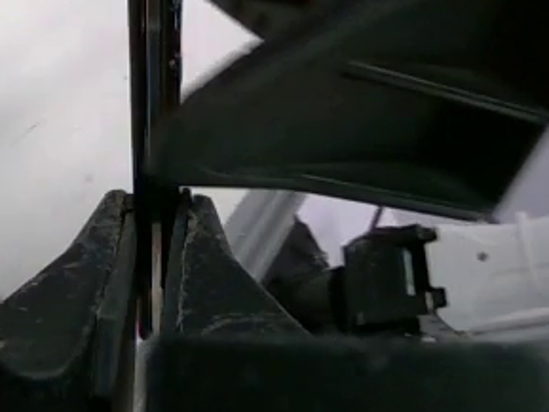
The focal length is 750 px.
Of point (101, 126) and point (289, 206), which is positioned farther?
point (289, 206)

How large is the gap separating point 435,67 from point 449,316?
1.366ft

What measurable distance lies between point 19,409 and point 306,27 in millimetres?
85

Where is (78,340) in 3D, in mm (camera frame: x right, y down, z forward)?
(-20, 14, 76)

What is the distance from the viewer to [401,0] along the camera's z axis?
0.390 ft

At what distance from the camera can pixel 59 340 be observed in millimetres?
75

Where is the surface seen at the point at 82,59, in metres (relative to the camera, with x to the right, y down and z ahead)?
(-0.136, -0.103, 0.512)

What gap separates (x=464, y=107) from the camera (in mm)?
148

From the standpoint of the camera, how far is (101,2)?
1.794 ft

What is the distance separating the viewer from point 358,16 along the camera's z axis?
0.118m

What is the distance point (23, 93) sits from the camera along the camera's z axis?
0.457 metres

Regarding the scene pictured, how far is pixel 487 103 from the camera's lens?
0.482 ft

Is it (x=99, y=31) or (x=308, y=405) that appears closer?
(x=308, y=405)

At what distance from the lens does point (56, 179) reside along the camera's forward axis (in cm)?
46.4

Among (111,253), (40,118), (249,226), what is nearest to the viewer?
(111,253)

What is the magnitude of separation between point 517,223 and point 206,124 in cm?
44.7

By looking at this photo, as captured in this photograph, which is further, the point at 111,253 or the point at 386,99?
the point at 386,99

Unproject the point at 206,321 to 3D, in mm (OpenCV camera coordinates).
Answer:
(-8, 13, 84)

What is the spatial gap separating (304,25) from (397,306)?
439mm

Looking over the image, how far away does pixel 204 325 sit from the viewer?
0.083 m

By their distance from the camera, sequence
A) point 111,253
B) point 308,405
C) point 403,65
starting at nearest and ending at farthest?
1. point 308,405
2. point 111,253
3. point 403,65

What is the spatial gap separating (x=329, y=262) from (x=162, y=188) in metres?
0.624
